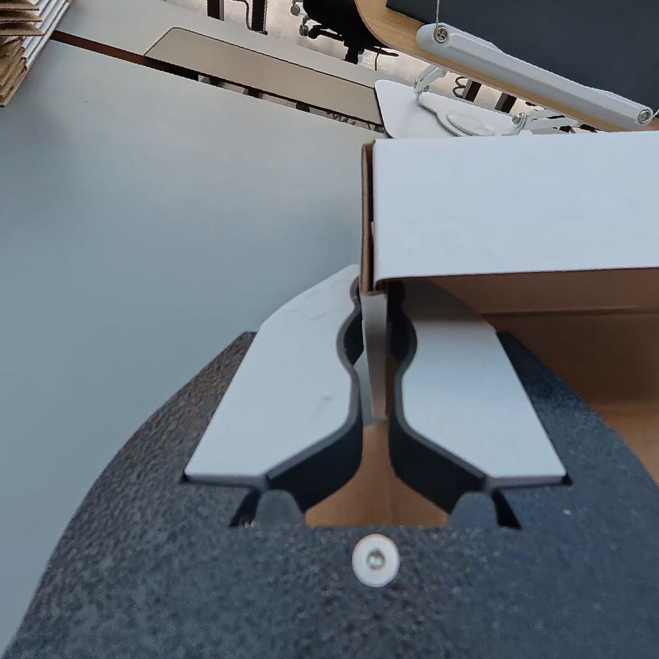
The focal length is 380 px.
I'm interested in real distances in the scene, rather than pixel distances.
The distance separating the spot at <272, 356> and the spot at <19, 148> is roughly 26.3 cm.
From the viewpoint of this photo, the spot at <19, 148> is 25.0 cm away.
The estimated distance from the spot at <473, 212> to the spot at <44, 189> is 25.0 cm.
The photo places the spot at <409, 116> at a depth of 40.3 cm.
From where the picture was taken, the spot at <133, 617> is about 5.1 cm away.
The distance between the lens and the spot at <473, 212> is 8.5 cm.
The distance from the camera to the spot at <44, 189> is 23.4 cm.
